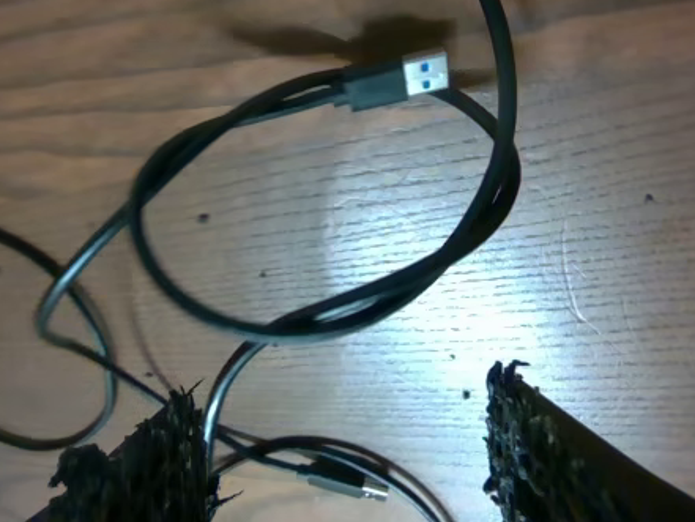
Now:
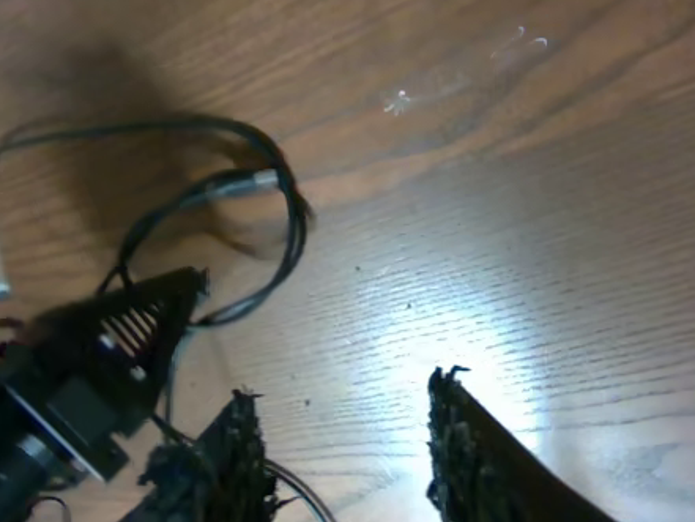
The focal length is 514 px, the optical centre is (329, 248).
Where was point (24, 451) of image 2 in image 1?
out of view
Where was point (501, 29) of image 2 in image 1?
out of view
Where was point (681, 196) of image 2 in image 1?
out of view
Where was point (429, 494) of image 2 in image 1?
on the gripper
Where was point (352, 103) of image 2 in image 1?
out of view
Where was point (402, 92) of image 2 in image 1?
out of view
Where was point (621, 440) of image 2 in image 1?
out of view
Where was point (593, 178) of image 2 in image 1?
out of view
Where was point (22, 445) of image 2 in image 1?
out of view
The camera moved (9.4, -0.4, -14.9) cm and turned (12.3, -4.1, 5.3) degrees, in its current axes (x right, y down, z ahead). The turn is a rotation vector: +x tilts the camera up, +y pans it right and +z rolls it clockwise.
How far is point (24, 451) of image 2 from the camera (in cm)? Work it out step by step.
Match in image 1: out of view, so can't triangulate
Depth by eye ≈ 20.7 cm
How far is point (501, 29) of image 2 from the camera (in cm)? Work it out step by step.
Match in image 1: out of view, so can't triangulate
Depth by eye ≈ 24.2 cm
